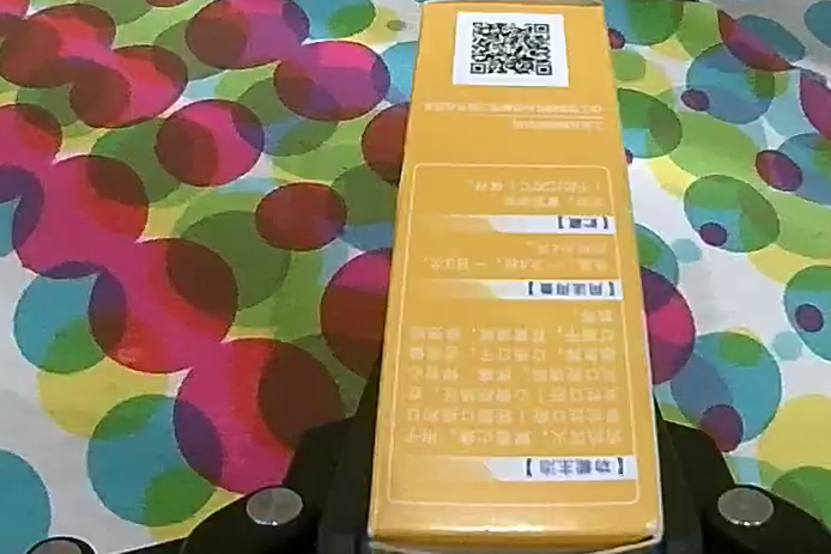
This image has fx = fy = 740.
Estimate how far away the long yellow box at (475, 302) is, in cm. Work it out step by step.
Physical size ~ 2.9 cm
Endpoints: (386, 306), (641, 297)
Size in pixels = sqrt((641 - 386)**2 + (306 - 297)**2) = 255 px
Depth = focal length * physical size / size in pixels = 740 * 2.9 / 255 = 8.4 cm
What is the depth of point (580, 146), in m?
0.10
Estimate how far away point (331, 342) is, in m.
0.13
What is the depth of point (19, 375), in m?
0.11
